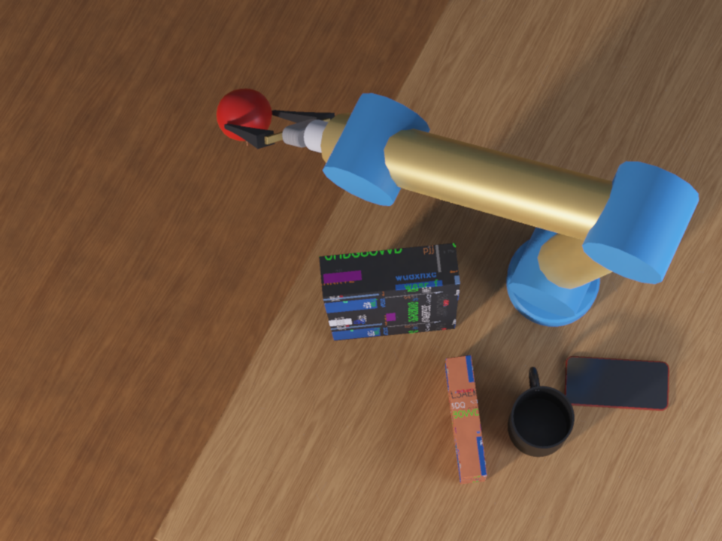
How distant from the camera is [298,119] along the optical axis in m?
2.341

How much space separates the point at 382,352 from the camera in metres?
2.416

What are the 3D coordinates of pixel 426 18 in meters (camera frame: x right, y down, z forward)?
(0.144, -0.553, 3.487)

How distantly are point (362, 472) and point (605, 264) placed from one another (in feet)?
1.897

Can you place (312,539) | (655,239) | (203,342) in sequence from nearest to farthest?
(655,239), (312,539), (203,342)

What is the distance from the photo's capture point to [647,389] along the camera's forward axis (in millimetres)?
2381

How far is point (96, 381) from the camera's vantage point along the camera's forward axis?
130.74 inches

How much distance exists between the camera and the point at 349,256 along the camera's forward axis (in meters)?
2.141

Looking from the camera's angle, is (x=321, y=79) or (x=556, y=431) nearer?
(x=556, y=431)

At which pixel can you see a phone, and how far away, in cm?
(617, 383), 238.5 cm

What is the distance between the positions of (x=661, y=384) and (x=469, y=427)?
1.016 ft

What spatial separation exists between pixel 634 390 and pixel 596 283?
0.170 m

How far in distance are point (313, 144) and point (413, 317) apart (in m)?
0.295

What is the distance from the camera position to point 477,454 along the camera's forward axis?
229.0 cm

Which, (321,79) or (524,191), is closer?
(524,191)

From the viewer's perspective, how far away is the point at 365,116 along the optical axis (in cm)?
212.2

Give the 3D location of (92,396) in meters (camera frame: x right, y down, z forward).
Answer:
(-0.559, 0.262, 3.314)

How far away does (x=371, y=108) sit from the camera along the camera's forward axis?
2.123 metres
